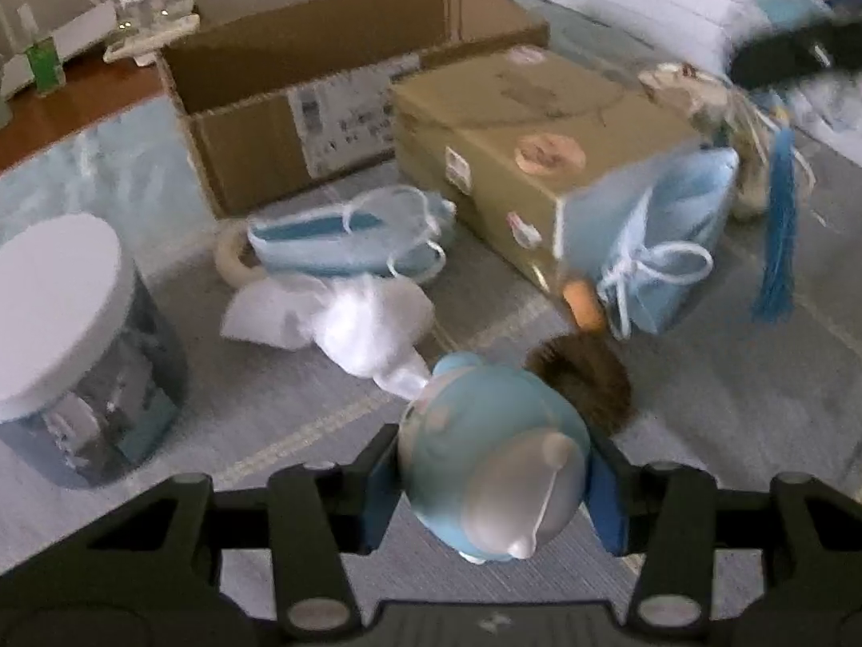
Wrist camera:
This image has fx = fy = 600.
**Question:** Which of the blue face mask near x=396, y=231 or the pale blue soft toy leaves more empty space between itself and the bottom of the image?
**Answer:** The blue face mask

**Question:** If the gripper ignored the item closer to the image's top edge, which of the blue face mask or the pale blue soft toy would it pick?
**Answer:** The pale blue soft toy

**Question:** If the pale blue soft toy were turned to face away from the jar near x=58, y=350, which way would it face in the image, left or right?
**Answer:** Right

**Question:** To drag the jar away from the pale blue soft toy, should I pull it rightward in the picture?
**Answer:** No

